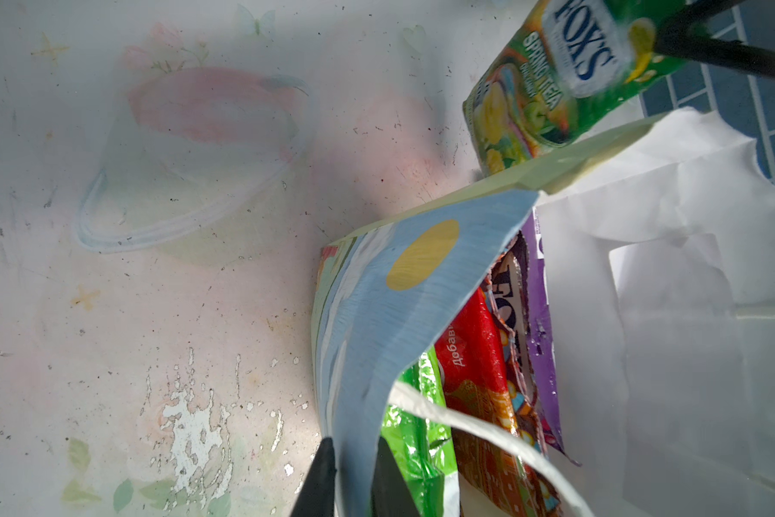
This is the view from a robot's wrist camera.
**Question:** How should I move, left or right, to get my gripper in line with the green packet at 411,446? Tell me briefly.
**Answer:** Pretty sure it's right.

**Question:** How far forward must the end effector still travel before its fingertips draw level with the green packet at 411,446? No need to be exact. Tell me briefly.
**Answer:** Around 1in forward.

